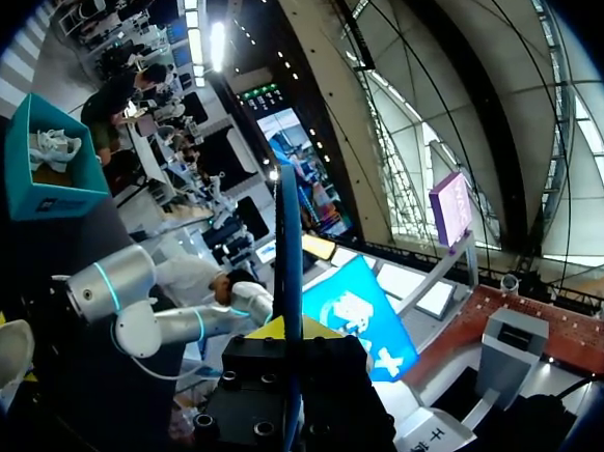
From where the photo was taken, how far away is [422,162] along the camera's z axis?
4904 millimetres

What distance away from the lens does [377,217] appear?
6.35 m

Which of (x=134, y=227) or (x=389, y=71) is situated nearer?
(x=134, y=227)

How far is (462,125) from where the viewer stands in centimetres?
347.0

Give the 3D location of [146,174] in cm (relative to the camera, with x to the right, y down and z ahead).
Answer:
(-137.4, -46.8, 156.2)

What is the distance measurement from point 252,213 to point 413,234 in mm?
4575

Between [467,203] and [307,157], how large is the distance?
5252 millimetres

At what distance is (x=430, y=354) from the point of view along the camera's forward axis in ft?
5.64

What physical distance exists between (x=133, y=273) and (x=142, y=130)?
2221mm

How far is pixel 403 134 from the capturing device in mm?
5091

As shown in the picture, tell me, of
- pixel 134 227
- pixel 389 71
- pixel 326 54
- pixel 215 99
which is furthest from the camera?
pixel 215 99

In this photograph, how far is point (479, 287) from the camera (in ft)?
7.02

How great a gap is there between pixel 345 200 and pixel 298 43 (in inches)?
198.12

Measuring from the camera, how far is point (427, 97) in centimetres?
374.3

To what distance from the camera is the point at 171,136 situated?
9.253 feet

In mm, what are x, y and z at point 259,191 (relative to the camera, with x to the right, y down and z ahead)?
(-1279, -1065, 6574)

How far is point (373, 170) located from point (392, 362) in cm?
551.9

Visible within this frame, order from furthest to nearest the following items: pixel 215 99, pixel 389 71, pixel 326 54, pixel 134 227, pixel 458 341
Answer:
1. pixel 215 99
2. pixel 326 54
3. pixel 389 71
4. pixel 134 227
5. pixel 458 341

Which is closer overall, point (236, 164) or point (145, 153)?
point (145, 153)

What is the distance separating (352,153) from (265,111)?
295.7 cm

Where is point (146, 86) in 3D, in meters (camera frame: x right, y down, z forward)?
(-1.231, -1.135, 1.159)

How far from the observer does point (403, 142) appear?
5.22 meters

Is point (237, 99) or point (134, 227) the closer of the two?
point (134, 227)
